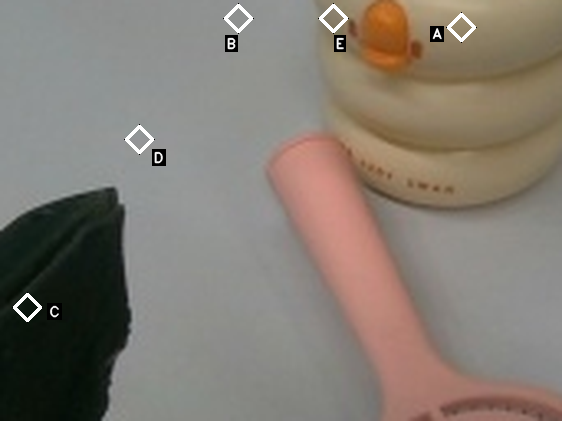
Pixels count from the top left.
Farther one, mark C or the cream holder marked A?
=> Between mark C and the cream holder marked A, the greater distance from the camera belongs to the cream holder marked A.
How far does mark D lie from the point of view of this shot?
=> Along the camera's viewing axis, mark D is 323 millimeters out.
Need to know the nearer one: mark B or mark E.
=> Depth-wise, of mark B and mark E, the nearer is mark E.
